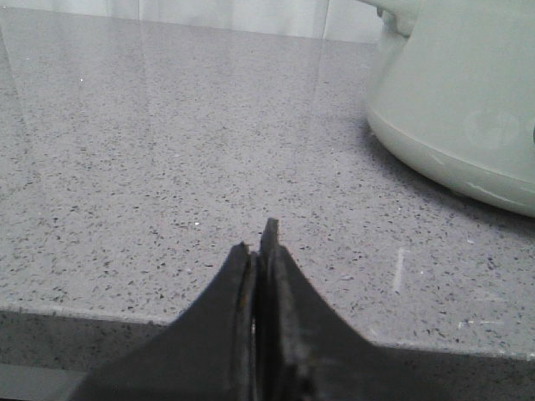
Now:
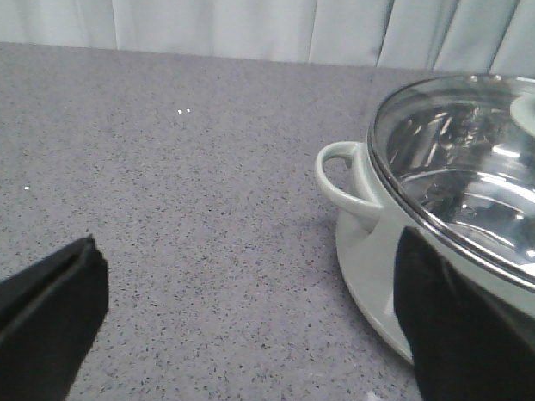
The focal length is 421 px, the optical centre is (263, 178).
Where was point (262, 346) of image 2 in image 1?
[289, 181]
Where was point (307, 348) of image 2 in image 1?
[337, 186]
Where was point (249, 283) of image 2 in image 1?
[273, 145]
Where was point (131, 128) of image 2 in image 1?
[150, 57]
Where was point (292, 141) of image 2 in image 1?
[311, 75]
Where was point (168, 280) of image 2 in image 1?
[186, 138]
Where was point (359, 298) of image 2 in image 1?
[394, 128]
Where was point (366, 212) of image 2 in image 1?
[404, 4]
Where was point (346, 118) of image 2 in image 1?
[363, 67]
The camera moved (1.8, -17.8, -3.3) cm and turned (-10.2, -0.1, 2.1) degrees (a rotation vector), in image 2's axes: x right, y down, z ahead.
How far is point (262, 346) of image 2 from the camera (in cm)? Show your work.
Same point in image 1: (289, 181)
Lens distortion: small
With the camera's turn undone = (289, 181) rotated by (10.2, 0.1, -2.1) degrees = (289, 104)
Parallax in y = 104 − 346 = -242 px
Pixels from centre = 104 − 178 = -74 px
Depth = (focal length × move down − pixels from centre × move ahead) ÷ parallax = (421 × (-17.8) − (-74) × (-3.3)) ÷ (-242) = (-7493.8 − 244.2) ÷ (-242) = -7738 ÷ (-242) = 32.0 cm
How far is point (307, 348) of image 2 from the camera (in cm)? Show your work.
Same point in image 1: (337, 186)
Lens distortion: small
With the camera's turn undone = (337, 186) rotated by (10.2, 0.1, -2.1) degrees = (338, 108)
Parallax in y = 108 − 348 = -240 px
Pixels from centre = 108 − 178 = -70 px
Depth = (focal length × move down − pixels from centre × move ahead) ÷ parallax = (421 × (-17.8) − (-70) × (-3.3)) ÷ (-240) = (-7493.8 − 231) ÷ (-240) = -7724.8 ÷ (-240) = 32.2 cm
